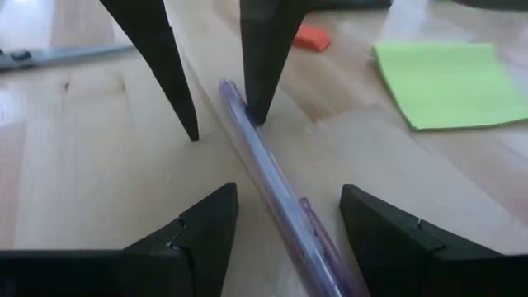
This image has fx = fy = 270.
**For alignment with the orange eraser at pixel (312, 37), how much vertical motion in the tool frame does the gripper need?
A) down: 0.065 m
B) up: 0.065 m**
B

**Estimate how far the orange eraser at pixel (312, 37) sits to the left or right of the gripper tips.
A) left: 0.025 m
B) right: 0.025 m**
B

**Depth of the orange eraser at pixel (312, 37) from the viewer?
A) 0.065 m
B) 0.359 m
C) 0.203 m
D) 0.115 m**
C

